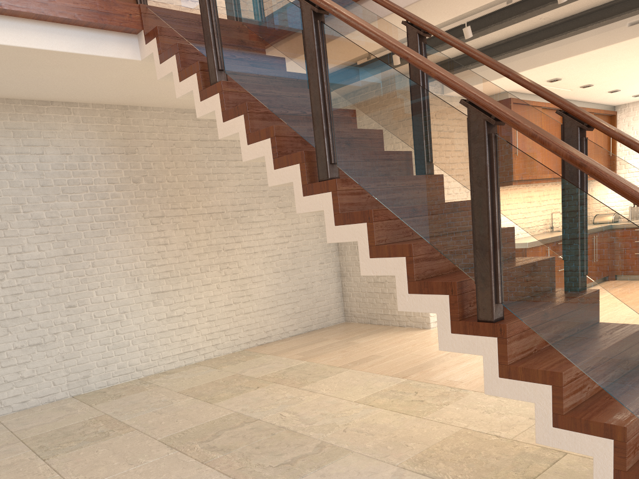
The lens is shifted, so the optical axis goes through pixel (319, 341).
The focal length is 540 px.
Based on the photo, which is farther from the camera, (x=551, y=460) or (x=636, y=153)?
(x=636, y=153)

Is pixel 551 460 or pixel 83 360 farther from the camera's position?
pixel 83 360

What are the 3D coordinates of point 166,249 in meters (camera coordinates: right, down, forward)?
(-1.71, -1.02, 6.10)

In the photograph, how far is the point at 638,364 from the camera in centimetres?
210

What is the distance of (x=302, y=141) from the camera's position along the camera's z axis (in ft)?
11.4

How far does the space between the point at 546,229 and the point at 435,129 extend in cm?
72

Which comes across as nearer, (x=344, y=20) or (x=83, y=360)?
(x=344, y=20)

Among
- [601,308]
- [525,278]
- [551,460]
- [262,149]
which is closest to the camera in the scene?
[601,308]

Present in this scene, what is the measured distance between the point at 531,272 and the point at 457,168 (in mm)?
591

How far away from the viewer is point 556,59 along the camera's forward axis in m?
5.61

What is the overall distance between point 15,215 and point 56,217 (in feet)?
1.18

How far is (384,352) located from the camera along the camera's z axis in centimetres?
596

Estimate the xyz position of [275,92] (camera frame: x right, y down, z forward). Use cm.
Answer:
(-27, -151, 330)

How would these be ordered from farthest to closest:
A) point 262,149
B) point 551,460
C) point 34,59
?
point 34,59
point 262,149
point 551,460

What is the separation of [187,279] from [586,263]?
4894 millimetres

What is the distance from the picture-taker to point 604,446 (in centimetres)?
221

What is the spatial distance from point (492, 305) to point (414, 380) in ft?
7.94

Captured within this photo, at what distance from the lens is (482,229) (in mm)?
2423

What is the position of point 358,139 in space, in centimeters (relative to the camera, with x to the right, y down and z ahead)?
(21, -107, 289)

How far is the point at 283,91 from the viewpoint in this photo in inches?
128

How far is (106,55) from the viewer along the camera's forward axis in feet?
13.6

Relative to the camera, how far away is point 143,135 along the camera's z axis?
5.81 meters

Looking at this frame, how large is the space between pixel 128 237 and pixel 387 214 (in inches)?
148
